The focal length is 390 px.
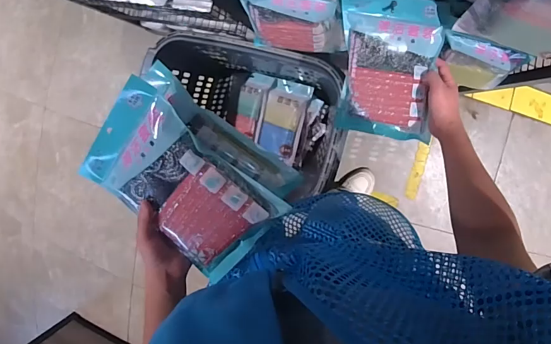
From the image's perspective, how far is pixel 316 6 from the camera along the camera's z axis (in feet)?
1.807

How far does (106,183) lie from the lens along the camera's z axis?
440 millimetres

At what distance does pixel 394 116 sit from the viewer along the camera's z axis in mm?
559

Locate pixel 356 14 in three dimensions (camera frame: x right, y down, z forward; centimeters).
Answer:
(11.9, -23.1, 52.7)

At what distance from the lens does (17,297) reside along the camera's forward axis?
173.4 centimetres

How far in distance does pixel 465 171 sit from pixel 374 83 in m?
0.204

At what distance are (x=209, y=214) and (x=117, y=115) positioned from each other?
0.480ft

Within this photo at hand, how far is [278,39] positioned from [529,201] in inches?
41.54

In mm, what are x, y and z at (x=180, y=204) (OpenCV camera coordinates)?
(-102, 36, 408)

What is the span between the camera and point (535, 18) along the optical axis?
31.3 centimetres

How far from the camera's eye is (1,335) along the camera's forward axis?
6.204ft

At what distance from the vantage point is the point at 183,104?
0.420 meters

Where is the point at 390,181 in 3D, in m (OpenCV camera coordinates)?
(0.377, 0.035, 1.237)

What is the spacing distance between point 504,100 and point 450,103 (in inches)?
33.66

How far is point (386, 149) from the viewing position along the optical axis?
1.241m

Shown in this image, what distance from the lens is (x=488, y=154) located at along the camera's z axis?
1.150m
